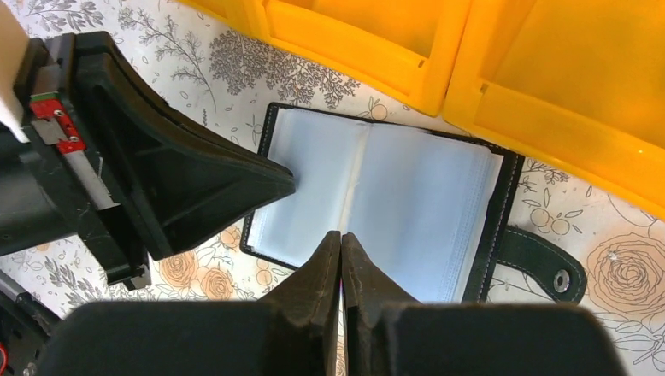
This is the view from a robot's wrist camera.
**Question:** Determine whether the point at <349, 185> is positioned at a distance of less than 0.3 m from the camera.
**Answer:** yep

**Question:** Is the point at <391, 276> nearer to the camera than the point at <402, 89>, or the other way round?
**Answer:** the point at <402, 89>

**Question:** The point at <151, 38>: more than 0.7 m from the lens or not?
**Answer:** nope

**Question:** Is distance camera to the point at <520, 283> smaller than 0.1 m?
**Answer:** nope

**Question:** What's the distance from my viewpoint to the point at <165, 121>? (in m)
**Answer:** 0.166 m

